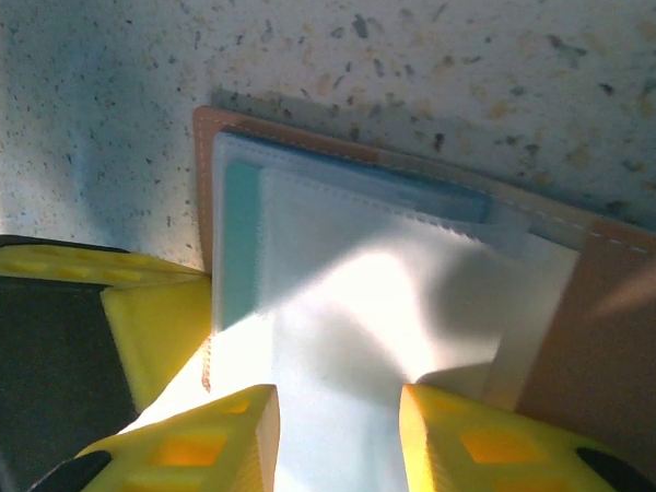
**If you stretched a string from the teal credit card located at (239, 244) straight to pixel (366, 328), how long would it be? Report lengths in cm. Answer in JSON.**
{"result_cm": 4.3}

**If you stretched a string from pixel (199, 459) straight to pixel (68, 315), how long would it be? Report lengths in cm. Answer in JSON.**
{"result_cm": 5.3}

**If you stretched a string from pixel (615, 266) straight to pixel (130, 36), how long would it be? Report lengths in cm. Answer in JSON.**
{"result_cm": 14.9}

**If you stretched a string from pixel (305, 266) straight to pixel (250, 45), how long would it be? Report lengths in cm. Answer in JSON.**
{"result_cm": 5.8}

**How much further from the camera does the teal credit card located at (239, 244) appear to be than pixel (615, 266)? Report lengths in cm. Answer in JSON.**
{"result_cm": 4.9}

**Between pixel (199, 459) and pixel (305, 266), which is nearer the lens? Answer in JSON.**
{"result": "pixel (199, 459)"}

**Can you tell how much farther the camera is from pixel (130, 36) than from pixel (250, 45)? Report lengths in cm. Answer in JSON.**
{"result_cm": 3.0}

